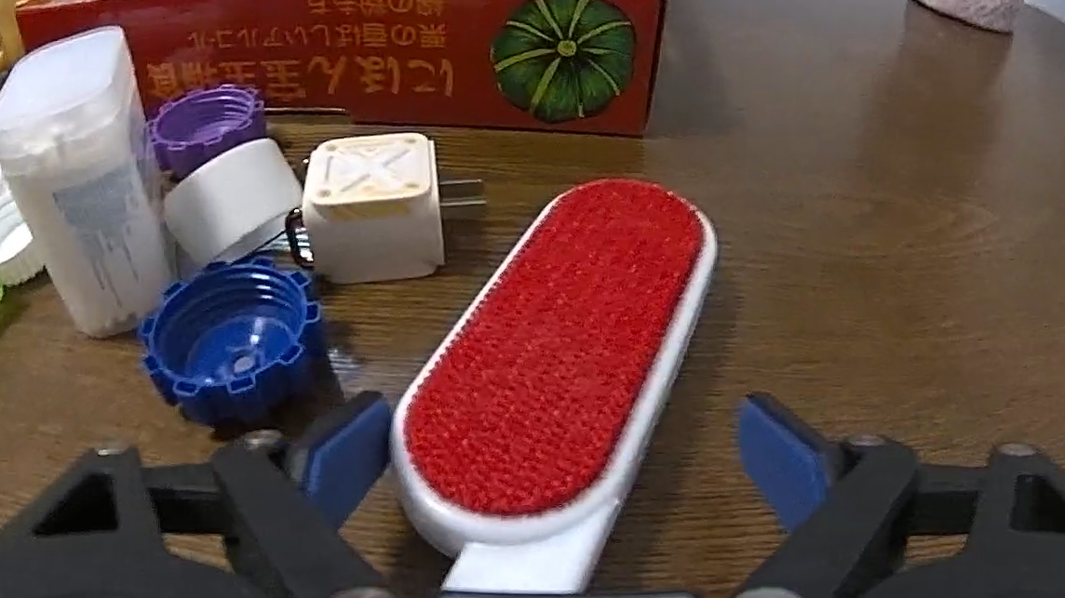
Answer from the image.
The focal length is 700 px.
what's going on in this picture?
a gripper is reaching over a wooden table with a red and white brush, some plastic caps, a white plug, a small container and a red box on it.
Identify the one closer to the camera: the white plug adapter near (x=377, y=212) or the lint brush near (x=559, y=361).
The lint brush
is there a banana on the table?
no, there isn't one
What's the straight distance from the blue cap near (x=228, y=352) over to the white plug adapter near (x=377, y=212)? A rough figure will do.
6 centimeters
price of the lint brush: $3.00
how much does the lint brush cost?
the lint brush costs $3.00.
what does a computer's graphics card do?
it handles drawing images and video so they can be shown on the screen.
